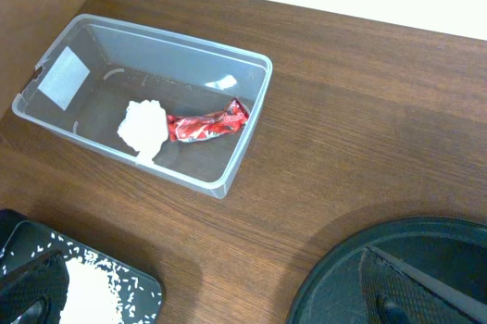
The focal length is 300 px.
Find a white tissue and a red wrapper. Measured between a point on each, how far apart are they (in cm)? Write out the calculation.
White tissue: at (143, 133), depth ≈ 44.4 cm
Red wrapper: at (191, 129), depth ≈ 43.4 cm
Gap across the image ≈ 7.1 cm
Depth gap = 44.4 - 43.4 = 1.0 cm
Total distance = sqrt(gap across the image^2 + depth gap^2) = sqrt(7.1^2 + 1.0^2) = 7.2 cm
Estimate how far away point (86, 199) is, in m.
0.442
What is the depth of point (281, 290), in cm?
36.3
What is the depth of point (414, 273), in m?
0.073
